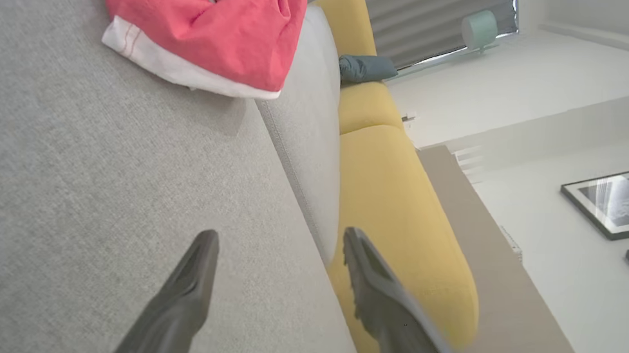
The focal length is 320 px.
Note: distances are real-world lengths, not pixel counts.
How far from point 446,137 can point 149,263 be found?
2.099 meters

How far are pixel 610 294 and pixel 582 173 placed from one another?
0.849 m

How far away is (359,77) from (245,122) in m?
2.230

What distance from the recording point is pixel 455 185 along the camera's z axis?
5.242ft

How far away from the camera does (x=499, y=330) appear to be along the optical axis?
91.6 centimetres

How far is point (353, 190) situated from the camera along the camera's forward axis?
1.212m

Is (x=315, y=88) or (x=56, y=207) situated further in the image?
(x=315, y=88)

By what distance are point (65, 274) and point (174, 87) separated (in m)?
0.154

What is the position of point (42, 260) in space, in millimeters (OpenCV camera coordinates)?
(-113, 34, 114)

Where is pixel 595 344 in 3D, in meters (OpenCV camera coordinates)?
(0.953, 0.570, 1.065)

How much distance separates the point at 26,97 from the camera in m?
0.125

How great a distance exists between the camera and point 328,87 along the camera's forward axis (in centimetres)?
138.0

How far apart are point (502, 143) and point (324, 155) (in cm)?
156.7

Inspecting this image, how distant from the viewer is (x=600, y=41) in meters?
2.627

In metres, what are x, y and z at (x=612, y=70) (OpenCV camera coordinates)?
(1.870, -0.665, 2.165)

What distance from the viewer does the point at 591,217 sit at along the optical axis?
1.526m

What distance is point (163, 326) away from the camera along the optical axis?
2.47 inches

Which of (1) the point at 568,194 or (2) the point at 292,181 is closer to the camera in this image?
(2) the point at 292,181

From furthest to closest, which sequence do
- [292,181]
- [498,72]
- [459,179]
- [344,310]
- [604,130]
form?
[498,72]
[604,130]
[459,179]
[344,310]
[292,181]

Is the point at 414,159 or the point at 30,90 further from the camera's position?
the point at 414,159

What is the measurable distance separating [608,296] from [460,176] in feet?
2.423

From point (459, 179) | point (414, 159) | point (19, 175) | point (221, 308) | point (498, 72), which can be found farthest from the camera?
point (498, 72)

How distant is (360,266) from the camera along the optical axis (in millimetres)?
87
